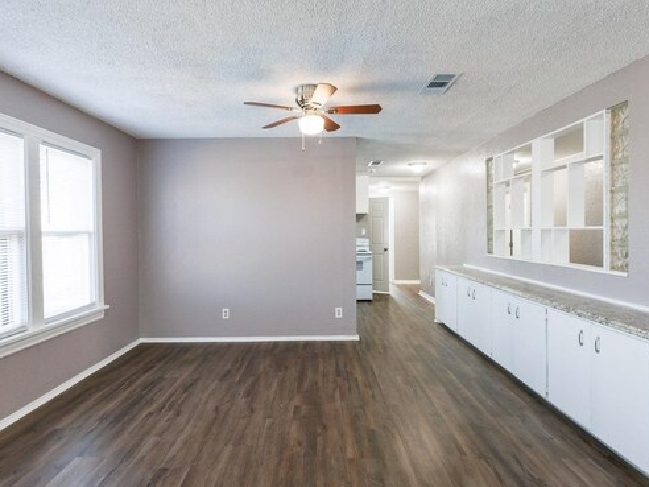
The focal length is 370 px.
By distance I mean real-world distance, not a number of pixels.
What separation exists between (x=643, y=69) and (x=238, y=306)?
14.9 feet

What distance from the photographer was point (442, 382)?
11.5 ft

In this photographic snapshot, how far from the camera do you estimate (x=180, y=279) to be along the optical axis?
4870 millimetres

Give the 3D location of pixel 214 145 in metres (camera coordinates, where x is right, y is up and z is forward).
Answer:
(-1.42, 1.26, 4.81)

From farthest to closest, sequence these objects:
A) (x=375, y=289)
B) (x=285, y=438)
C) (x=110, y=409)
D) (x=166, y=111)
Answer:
(x=375, y=289) > (x=166, y=111) > (x=110, y=409) > (x=285, y=438)

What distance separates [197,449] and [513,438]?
2.13 meters

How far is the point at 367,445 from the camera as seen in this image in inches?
97.6

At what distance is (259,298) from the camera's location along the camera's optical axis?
4.87m

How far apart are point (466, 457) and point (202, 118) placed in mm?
3783

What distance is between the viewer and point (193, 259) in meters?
4.86

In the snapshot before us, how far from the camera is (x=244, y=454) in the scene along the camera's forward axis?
94.6 inches

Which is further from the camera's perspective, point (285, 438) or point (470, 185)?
point (470, 185)

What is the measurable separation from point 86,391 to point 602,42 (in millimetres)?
4802

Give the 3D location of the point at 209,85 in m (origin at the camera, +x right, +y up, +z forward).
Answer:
(-0.93, 1.28, 3.02)

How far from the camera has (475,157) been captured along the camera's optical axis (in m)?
5.31

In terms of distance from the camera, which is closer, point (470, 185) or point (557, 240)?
point (557, 240)

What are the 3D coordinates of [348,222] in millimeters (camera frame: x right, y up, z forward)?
(322, 277, 4841)

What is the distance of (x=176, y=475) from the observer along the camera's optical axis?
7.23 feet

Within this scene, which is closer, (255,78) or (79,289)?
(255,78)

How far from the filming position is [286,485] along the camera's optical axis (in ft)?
6.92

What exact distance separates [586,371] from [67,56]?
4083 mm

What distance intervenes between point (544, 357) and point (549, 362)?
7 centimetres

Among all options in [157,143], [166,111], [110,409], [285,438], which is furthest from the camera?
[157,143]
